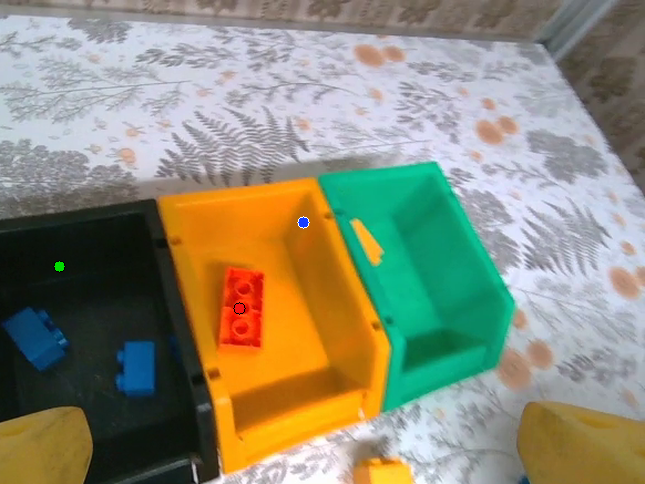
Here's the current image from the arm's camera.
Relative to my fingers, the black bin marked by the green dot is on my left.
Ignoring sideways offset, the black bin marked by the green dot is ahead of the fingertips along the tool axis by 20cm.
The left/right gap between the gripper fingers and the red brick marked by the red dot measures 5cm to the left.
